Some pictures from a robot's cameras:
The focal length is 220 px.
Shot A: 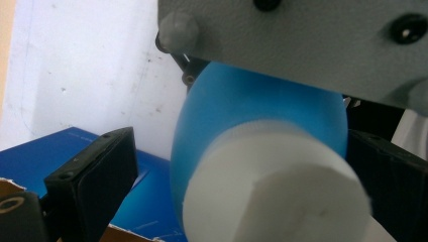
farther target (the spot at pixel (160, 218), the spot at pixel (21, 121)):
the spot at pixel (21, 121)
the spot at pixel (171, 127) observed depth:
352 millimeters
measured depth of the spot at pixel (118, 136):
104 millimeters
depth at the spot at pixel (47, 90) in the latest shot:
348 millimeters
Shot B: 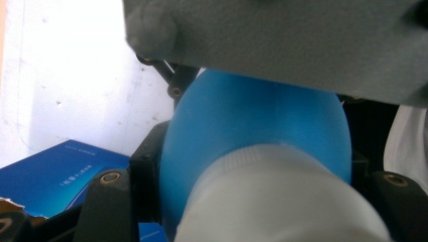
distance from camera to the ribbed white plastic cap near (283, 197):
50 millimeters
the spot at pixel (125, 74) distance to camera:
331 millimeters
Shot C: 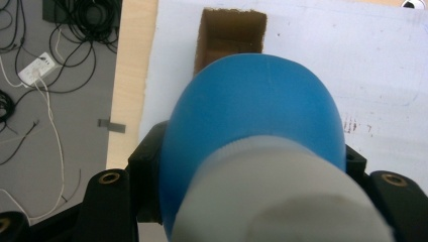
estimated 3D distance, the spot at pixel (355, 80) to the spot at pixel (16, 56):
1444 millimeters
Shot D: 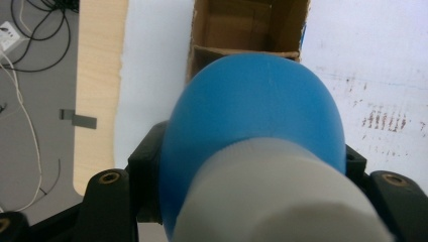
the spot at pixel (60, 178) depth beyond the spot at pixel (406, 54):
677 millimeters
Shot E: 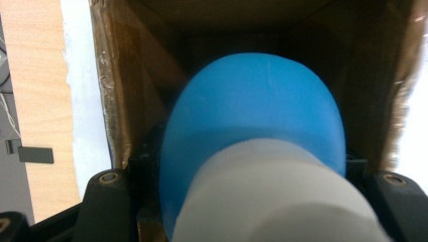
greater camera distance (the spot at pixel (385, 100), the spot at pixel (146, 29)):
the spot at pixel (146, 29)
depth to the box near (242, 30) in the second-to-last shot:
339 millimeters
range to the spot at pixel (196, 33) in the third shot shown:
478 millimeters
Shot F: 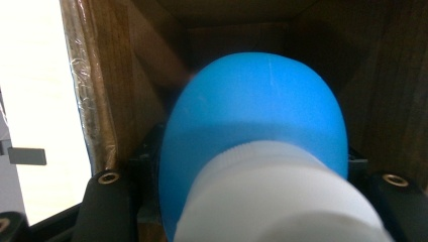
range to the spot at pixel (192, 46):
203 millimeters
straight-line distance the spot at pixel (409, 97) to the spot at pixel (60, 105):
282 millimeters
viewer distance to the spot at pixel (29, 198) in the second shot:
223 millimeters
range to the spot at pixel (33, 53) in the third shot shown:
1075 millimeters
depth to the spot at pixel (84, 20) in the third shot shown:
1043 millimeters
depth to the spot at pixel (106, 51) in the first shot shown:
328 millimeters
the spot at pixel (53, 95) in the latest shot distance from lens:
234 millimeters
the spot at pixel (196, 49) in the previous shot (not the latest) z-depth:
219 millimeters
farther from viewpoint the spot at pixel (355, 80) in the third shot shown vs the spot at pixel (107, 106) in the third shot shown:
the spot at pixel (107, 106) in the third shot shown
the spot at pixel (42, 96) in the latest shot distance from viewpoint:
235 millimeters
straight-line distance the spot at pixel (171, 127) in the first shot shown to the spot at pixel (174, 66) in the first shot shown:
97 millimeters
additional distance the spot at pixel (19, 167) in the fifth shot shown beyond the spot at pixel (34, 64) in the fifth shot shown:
53 millimeters
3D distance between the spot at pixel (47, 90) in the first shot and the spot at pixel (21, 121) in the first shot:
77 millimeters
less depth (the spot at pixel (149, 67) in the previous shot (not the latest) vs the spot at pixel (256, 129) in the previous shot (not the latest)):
the spot at pixel (256, 129) in the previous shot (not the latest)
